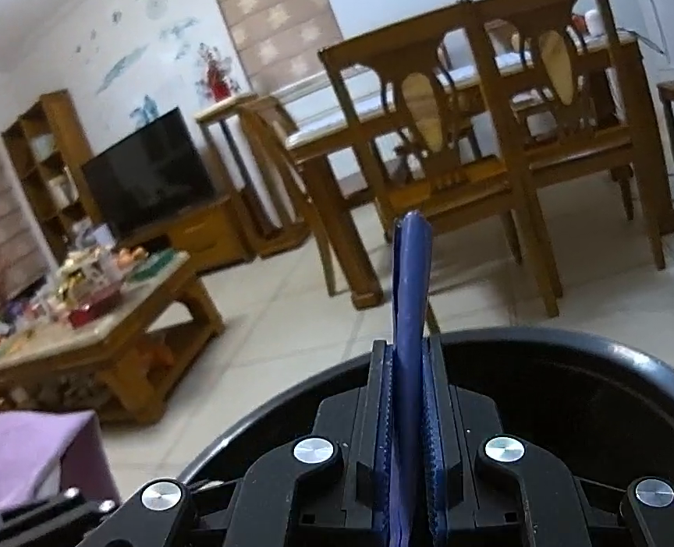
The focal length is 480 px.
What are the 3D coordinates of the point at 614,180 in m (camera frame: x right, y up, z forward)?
(1.415, 0.472, 2.156)

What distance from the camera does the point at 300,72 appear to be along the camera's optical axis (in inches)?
133.20

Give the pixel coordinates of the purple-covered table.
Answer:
(6, 448)

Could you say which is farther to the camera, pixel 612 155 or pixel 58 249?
pixel 58 249

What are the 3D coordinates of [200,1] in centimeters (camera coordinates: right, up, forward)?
(-115.0, 211.8, 328.8)

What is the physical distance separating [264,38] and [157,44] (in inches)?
38.51

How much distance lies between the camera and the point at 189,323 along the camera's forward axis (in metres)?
2.526

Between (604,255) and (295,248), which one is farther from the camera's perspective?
(295,248)

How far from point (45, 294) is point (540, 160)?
102.77 inches

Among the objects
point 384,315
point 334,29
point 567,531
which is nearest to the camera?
point 567,531

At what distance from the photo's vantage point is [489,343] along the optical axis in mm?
229

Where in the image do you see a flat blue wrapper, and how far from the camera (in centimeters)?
(409, 292), 12.7 centimeters

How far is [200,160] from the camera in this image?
3.439 metres

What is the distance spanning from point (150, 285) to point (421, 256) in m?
2.239

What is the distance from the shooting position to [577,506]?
65mm

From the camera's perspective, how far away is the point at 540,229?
1473 mm

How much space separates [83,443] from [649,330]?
139.0 cm

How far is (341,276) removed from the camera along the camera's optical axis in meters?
2.539

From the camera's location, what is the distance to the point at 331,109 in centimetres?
344.5
